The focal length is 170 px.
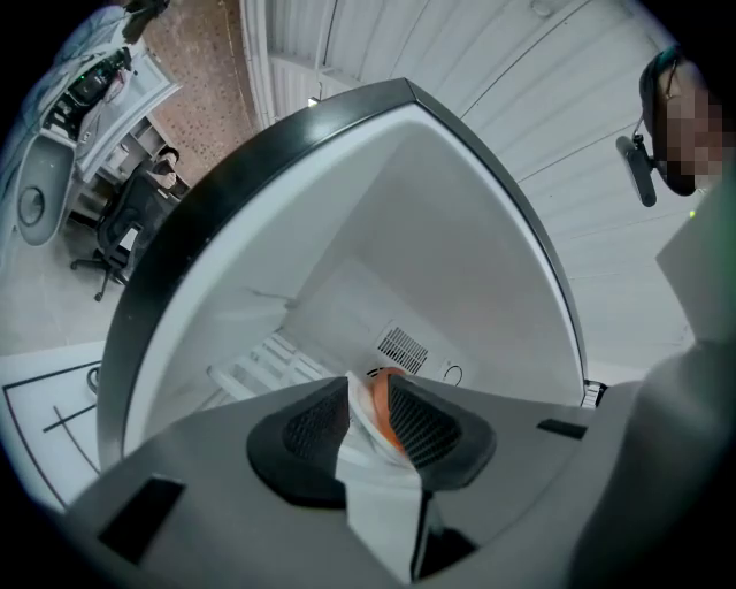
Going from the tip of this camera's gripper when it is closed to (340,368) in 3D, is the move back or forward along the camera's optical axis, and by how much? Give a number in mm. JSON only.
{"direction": "forward", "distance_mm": 128}

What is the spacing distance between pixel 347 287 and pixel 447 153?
0.671 ft

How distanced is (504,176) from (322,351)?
264 millimetres

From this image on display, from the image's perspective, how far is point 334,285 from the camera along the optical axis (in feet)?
0.803

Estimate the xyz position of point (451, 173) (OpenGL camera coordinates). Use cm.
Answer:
(4.3, 6.1, -7.5)

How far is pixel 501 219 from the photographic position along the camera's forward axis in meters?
0.077

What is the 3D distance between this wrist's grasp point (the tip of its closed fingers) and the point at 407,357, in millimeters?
181

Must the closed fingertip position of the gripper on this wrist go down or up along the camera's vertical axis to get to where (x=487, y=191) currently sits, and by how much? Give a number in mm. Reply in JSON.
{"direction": "up", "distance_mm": 105}

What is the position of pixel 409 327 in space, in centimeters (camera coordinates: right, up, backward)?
(6.7, -5.8, -27.5)

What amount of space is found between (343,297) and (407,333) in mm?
119

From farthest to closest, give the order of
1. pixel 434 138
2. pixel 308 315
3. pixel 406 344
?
1. pixel 406 344
2. pixel 308 315
3. pixel 434 138

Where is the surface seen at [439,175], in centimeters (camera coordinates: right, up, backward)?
(3.8, 6.3, -8.0)

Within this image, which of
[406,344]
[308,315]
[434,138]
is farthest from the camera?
[406,344]

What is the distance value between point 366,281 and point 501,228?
0.195m

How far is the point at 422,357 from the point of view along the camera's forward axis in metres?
0.280

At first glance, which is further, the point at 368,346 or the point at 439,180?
the point at 368,346

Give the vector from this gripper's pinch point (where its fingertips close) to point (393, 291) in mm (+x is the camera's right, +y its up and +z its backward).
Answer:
(30, 54, -153)

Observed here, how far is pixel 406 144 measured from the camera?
7.2 centimetres

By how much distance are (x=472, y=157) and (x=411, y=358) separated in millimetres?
275

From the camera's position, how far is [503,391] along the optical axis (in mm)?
238

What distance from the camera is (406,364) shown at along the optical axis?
0.895 feet

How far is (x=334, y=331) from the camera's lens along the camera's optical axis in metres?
0.243

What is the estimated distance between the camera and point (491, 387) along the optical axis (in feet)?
0.860

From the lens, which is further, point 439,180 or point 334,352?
point 334,352

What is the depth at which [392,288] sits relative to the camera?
0.258 metres

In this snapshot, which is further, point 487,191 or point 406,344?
point 406,344
